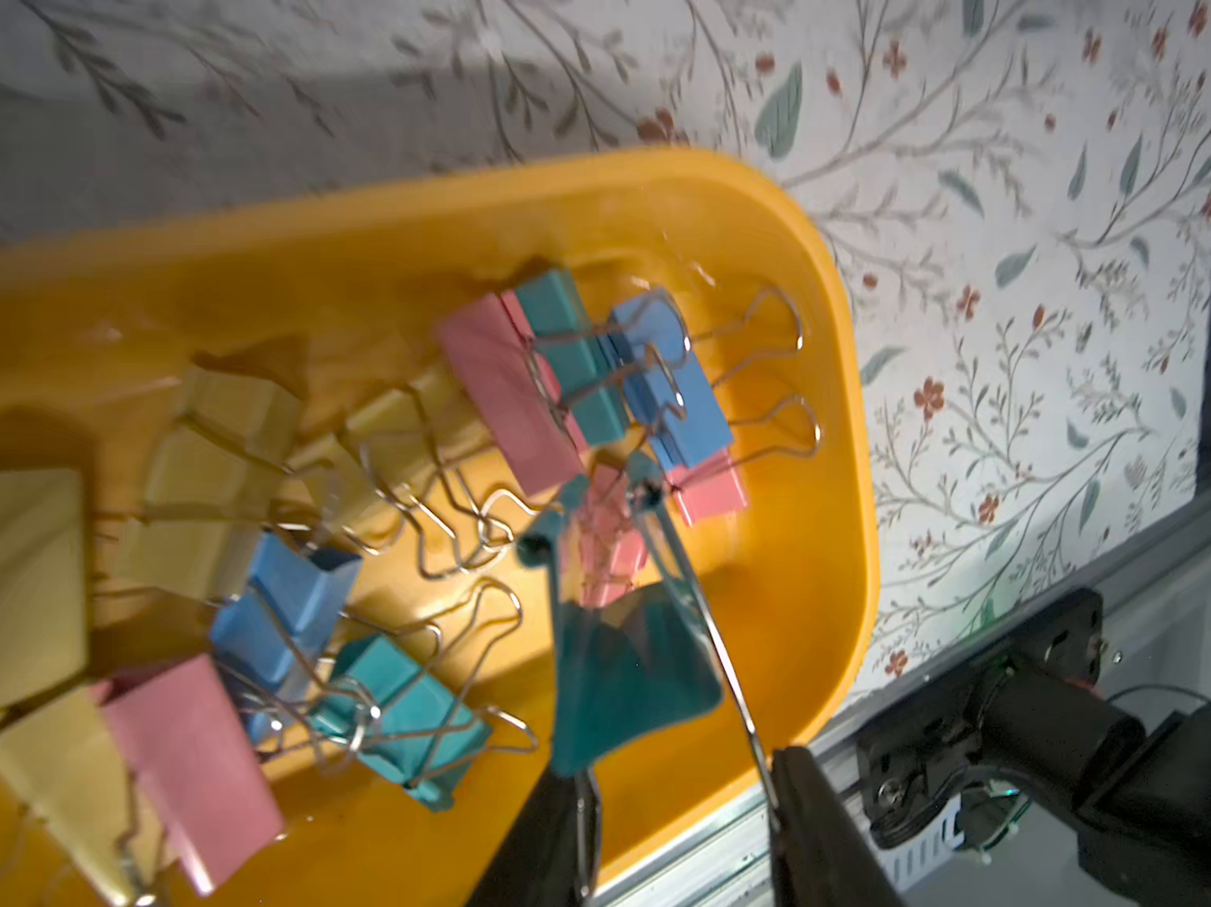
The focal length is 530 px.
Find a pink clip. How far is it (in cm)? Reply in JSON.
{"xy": [171, 718], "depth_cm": 12.4}
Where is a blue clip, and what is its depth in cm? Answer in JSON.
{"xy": [287, 609], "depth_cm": 14.1}
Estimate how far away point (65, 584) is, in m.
0.124
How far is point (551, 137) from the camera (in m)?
0.165
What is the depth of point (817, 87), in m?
0.200
